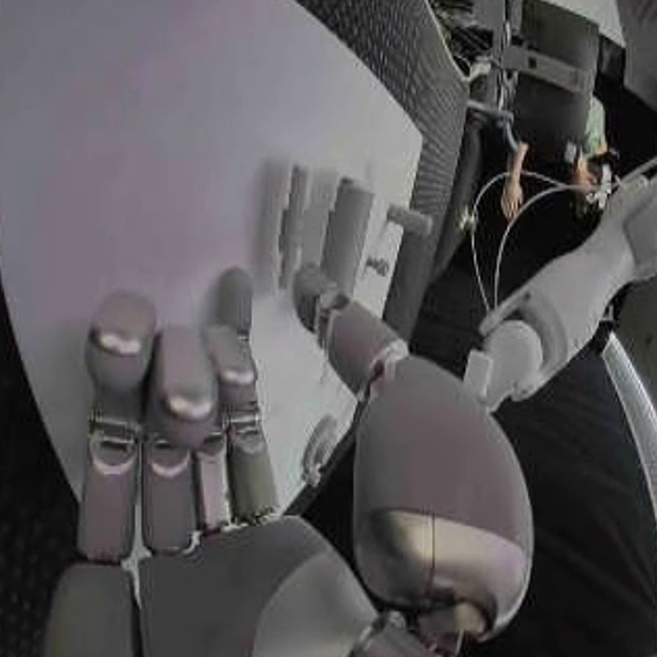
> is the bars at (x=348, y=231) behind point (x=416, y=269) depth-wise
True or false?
False
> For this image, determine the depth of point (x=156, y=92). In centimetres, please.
About 6.7 cm
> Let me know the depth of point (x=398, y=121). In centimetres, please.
About 23.4 cm
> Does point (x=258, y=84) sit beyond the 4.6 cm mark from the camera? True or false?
True
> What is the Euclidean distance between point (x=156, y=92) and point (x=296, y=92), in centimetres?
About 7.3 cm
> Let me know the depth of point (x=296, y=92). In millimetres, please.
About 120 mm
